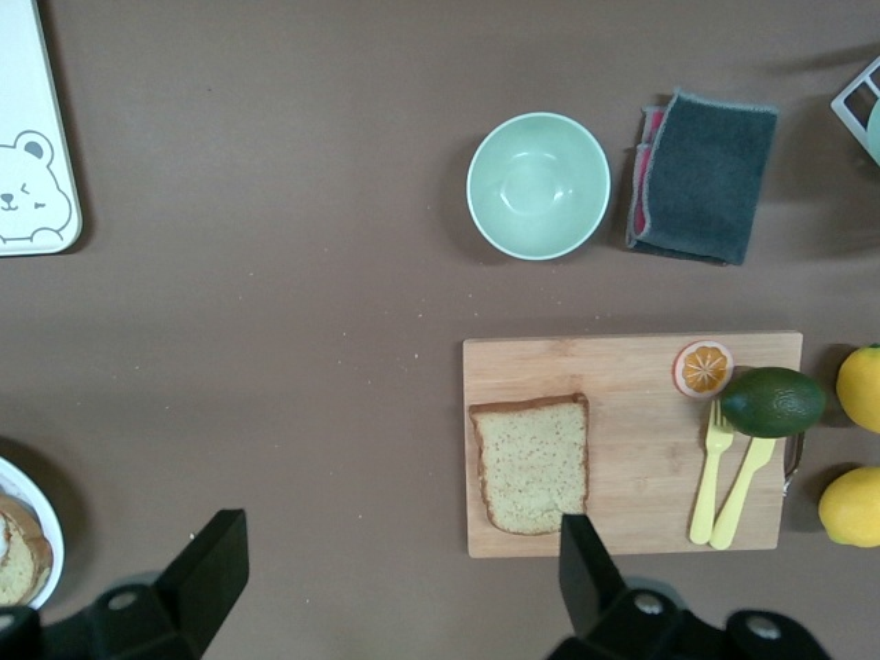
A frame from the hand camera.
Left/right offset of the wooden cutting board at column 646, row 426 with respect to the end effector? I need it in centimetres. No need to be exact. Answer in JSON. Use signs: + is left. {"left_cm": -22}
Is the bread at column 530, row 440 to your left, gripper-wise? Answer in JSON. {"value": false}
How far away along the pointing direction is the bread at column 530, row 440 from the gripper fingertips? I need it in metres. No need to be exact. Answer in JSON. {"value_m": 0.35}
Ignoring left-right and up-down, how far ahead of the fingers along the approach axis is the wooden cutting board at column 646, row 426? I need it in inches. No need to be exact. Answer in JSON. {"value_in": 14}
